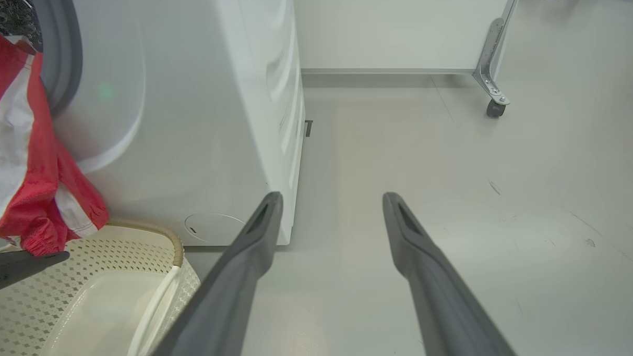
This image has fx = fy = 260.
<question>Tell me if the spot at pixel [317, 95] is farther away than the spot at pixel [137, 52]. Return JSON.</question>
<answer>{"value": true}</answer>
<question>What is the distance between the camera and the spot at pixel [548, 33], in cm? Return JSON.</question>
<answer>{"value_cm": 130.1}</answer>
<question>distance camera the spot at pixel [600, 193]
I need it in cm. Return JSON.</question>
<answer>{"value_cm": 53.2}</answer>
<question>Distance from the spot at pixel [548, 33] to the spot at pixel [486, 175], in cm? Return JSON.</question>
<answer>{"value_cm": 130.3}</answer>
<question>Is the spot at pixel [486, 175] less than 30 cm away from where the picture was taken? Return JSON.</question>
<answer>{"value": false}</answer>
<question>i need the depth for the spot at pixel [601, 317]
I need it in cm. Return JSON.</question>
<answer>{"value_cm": 35.6}</answer>
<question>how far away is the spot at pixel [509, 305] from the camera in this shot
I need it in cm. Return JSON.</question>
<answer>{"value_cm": 38.5}</answer>
